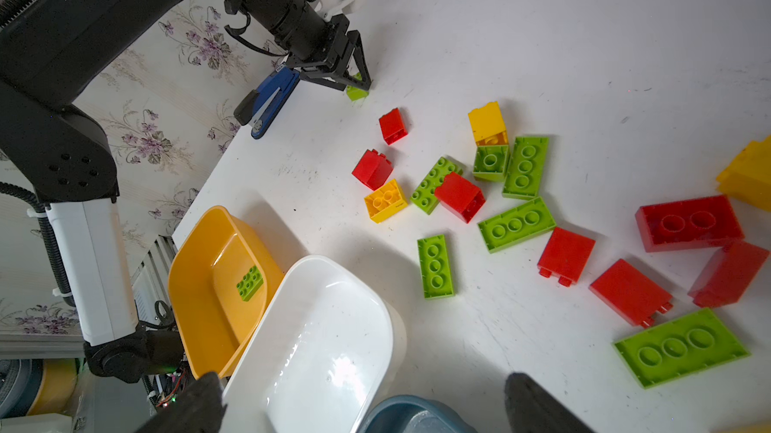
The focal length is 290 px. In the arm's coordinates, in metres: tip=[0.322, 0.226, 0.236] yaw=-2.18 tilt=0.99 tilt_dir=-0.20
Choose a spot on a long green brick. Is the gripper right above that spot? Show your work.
Long green brick: pixel (689, 345)
Where the gripper would land: (481, 364)
Gap right in the image ≈ 0.144 m
Gap up in the image ≈ 0.012 m
Image right, in the arm's axes = (cos(yaw), sin(yaw)) = (cos(-2.18), sin(-2.18)) = (-0.572, -0.820)
Image up, in the arm's axes = (-sin(yaw), cos(yaw)) = (0.820, -0.572)
Move = gap right × image right + gap up × image up = 0.144 × (-0.572, -0.820) + 0.012 × (0.820, -0.572) = (-0.073, -0.125) m
New position = tip + move = (0.322, 0.226) + (-0.073, -0.125) = (0.249, 0.101) m
Distance to move = √((-0.073)² + (-0.125)²) = 0.145 m
Lined up (within 0.02 m)? 0.145 ≥ 0.02, so no
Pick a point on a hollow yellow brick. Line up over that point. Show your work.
Hollow yellow brick: pixel (486, 118)
Where the gripper would land: (481, 364)
Gap right in the image ≈ 0.048 m
Gap up in the image ≈ 0.230 m
Image right, in the arm's axes = (cos(yaw), sin(yaw)) = (cos(-2.18), sin(-2.18)) = (-0.572, -0.820)
Image up, in the arm's axes = (-sin(yaw), cos(yaw)) = (0.820, -0.572)
Move = gap right × image right + gap up × image up = 0.048 × (-0.572, -0.820) + 0.230 × (0.820, -0.572) = (0.161, -0.171) m
New position = tip + move = (0.322, 0.226) + (0.161, -0.171) = (0.483, 0.055) m
Distance to move = √(0.161² + (-0.171)²) = 0.235 m
Already lined up (within 0.02 m)? 0.235 ≥ 0.02, so no
